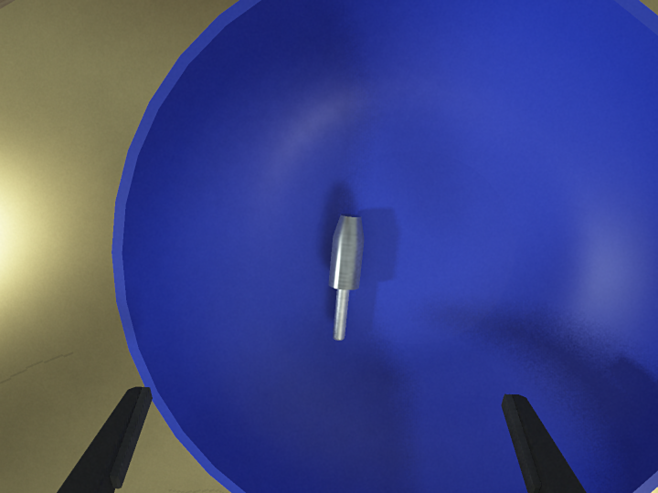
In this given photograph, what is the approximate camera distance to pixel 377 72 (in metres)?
0.165

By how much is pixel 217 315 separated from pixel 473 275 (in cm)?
8.2

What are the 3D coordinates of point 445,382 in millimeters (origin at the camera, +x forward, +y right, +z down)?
(184, 38, 45)

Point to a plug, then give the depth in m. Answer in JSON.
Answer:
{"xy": [345, 267], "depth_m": 0.174}

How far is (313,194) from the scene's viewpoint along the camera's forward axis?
0.596 ft

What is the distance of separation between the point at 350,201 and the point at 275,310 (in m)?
0.044

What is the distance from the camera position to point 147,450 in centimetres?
21.3

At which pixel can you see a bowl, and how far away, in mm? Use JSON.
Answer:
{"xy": [459, 250], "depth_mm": 178}

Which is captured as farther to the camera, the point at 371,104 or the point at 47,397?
the point at 47,397

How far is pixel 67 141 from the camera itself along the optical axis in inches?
7.75

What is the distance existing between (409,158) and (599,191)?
0.055m

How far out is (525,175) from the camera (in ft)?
0.558

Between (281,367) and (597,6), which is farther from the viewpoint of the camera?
(281,367)

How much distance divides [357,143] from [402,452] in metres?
0.098

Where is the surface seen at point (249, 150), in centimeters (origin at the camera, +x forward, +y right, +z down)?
(17.2, -2.4, -2.9)

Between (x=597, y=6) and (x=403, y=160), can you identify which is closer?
(x=597, y=6)

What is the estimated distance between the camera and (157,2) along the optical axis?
0.602ft

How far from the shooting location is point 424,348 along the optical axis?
0.607 ft

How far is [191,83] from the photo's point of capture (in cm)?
14.5
